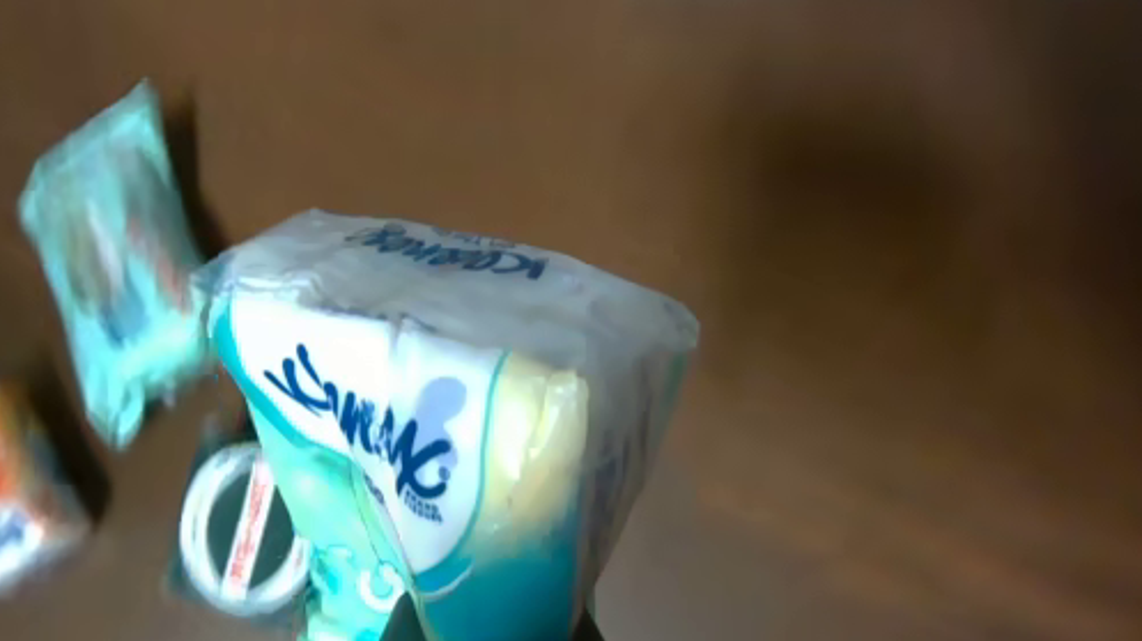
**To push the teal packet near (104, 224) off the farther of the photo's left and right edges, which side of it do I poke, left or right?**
Left

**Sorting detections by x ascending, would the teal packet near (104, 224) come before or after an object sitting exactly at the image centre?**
Before

